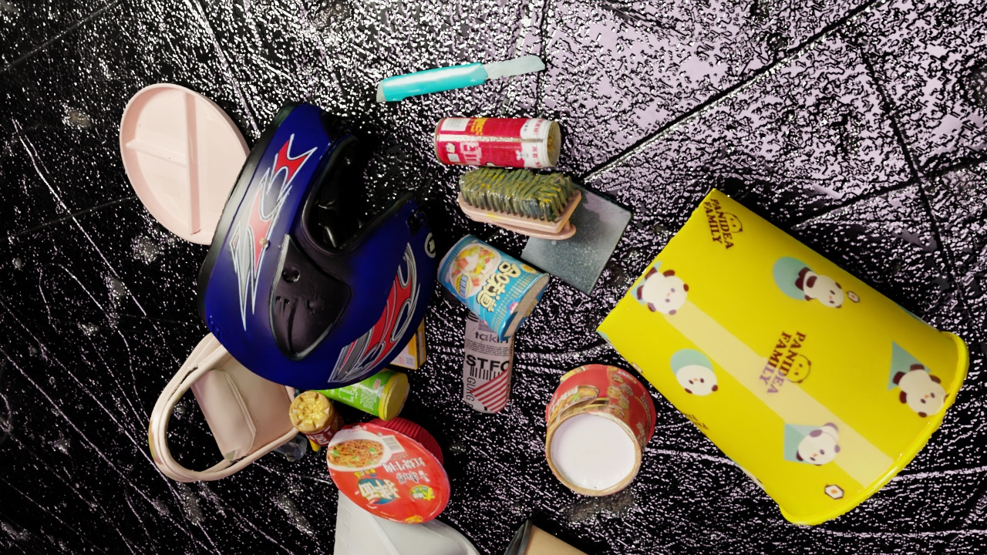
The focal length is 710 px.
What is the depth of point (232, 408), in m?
0.99
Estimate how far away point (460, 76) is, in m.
0.79
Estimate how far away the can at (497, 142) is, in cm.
78.4
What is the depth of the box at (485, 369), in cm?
92.5
